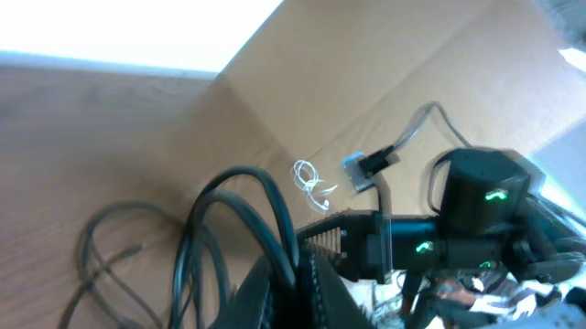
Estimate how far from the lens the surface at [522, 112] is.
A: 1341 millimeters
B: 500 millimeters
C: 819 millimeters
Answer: C
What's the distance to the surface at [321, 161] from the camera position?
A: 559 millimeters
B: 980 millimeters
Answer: B
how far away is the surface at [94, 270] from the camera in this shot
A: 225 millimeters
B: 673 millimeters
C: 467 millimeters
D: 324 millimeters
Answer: D
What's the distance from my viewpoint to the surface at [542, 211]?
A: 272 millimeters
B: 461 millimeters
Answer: A
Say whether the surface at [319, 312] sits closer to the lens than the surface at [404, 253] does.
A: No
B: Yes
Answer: B
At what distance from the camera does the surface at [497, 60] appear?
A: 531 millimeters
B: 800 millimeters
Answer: B
